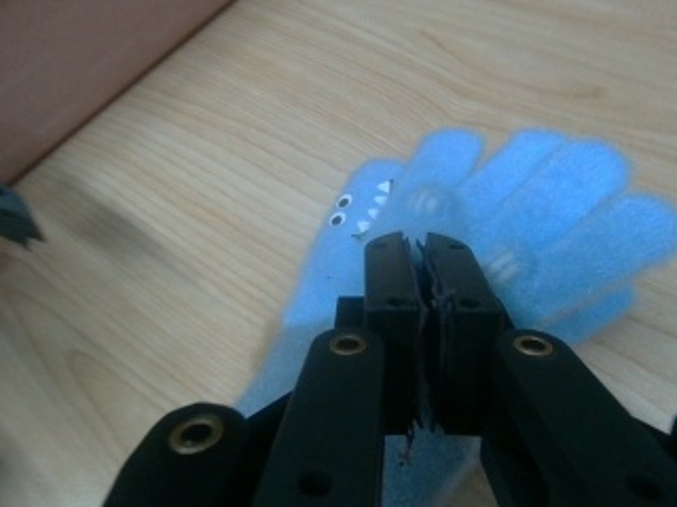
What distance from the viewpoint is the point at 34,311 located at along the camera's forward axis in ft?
0.659

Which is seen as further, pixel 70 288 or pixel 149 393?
pixel 70 288

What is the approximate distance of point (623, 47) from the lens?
0.212 meters

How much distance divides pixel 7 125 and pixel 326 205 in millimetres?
160

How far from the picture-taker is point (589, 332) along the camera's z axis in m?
0.150

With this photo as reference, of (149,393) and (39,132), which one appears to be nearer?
(149,393)

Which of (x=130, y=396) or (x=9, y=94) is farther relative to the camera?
(x=9, y=94)

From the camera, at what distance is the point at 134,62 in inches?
10.25

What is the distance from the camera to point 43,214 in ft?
0.752

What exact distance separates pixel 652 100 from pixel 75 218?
269mm

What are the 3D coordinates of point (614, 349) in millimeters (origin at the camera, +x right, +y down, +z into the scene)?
(92, 32, 147)

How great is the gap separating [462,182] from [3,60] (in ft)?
0.705

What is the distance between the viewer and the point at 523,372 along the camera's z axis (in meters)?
0.064

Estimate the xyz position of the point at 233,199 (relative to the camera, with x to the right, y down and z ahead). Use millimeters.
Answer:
(-47, -24, 211)

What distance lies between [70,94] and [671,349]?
0.946ft

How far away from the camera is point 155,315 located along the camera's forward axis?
18.8 cm

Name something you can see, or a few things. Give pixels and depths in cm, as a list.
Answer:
- blue gloves (513, 212): 11.8 cm

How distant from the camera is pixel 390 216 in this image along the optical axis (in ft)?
0.371
